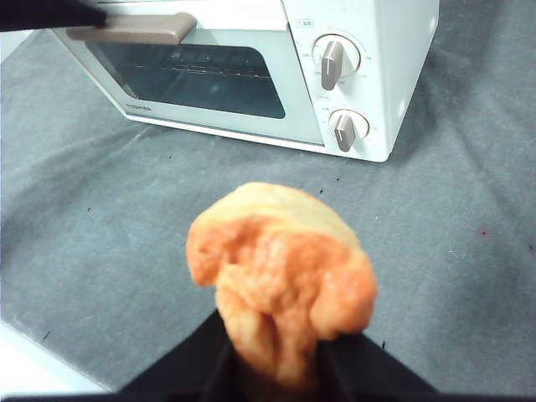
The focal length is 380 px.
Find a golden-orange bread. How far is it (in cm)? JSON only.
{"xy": [280, 277], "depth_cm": 7.7}
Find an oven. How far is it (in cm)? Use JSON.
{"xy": [252, 75], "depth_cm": 34.5}
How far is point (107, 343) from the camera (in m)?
0.378
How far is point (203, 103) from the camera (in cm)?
42.1
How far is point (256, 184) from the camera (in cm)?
10.1
